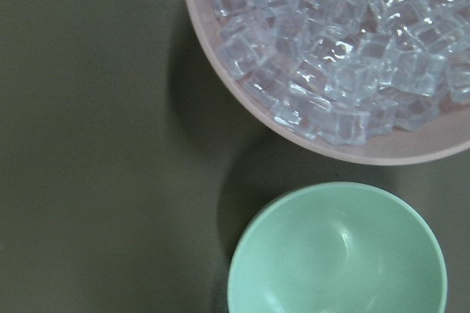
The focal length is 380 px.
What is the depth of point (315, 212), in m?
0.29
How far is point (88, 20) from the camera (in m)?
0.28
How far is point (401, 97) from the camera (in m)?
0.22
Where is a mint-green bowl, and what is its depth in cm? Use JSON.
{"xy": [338, 262], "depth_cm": 29.8}
